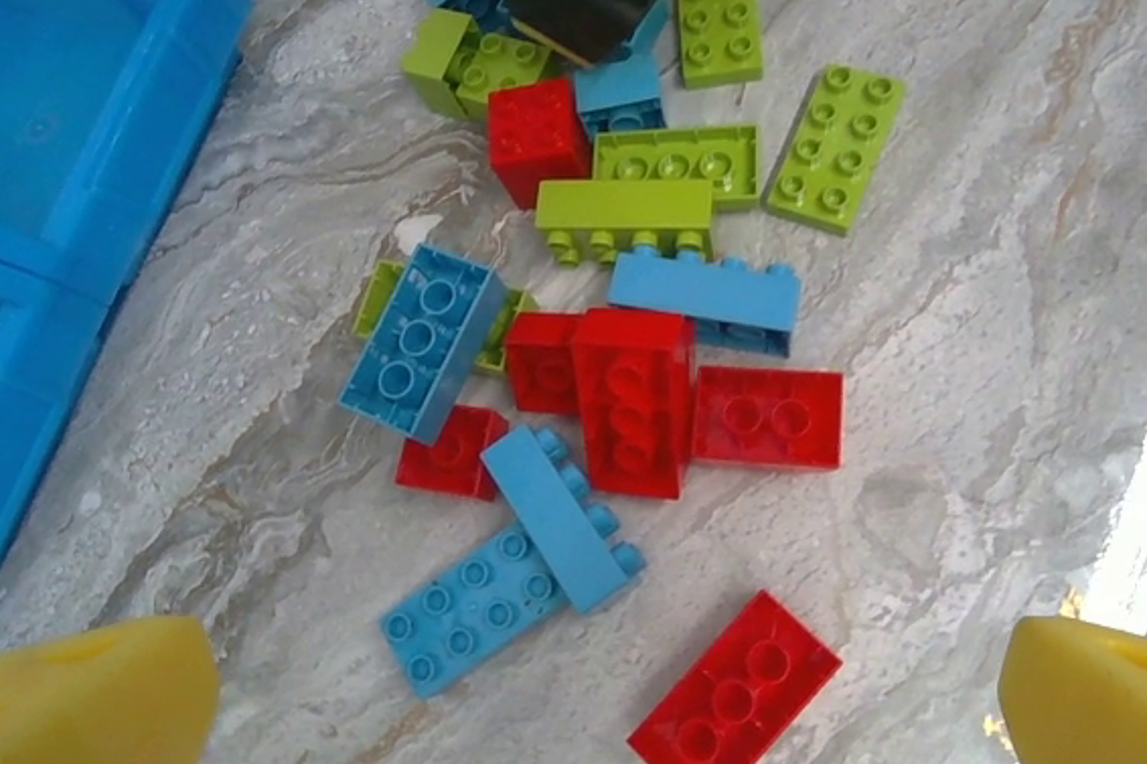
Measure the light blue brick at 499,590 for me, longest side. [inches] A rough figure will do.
approximately 2 in
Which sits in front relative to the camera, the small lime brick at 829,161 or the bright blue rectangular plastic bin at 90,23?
the small lime brick
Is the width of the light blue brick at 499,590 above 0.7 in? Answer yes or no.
yes
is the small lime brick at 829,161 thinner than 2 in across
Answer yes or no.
yes
